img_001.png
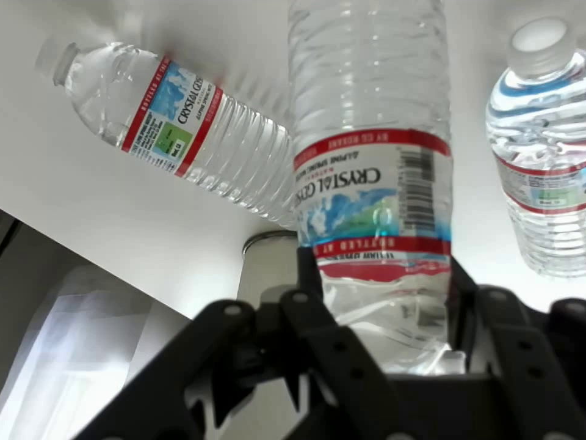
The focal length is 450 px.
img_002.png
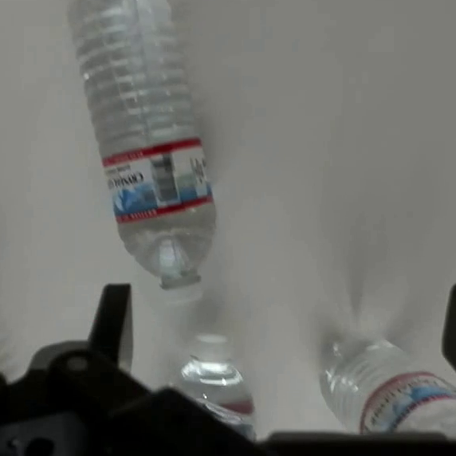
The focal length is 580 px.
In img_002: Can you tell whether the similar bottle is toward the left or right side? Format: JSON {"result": "right"}
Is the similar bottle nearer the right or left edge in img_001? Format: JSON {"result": "left"}
